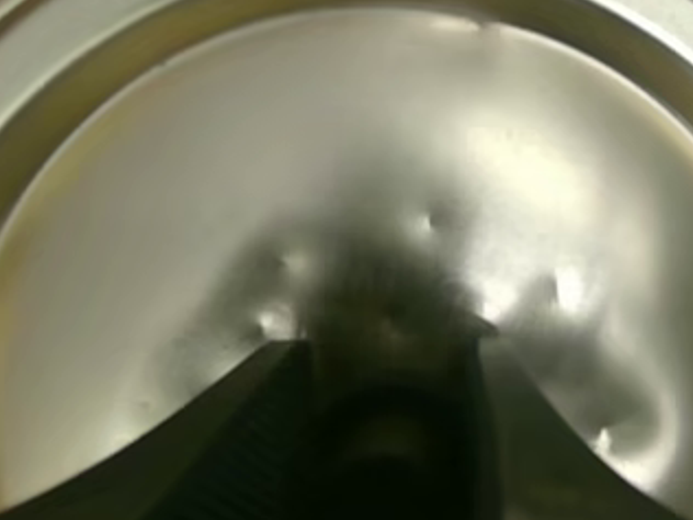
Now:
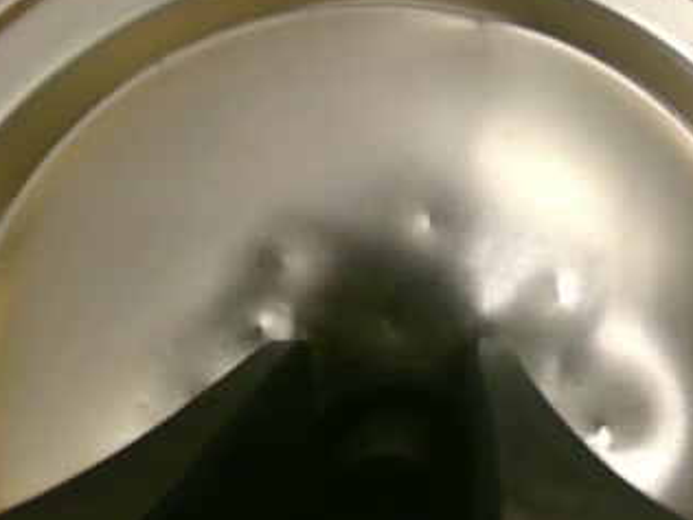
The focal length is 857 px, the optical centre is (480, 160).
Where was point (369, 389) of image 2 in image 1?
moved
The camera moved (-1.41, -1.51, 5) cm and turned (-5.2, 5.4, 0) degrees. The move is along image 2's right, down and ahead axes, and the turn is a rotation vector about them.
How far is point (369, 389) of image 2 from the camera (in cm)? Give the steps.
In image 1: it moved, so can't triangulate
Depth by eye ≈ 12.6 cm
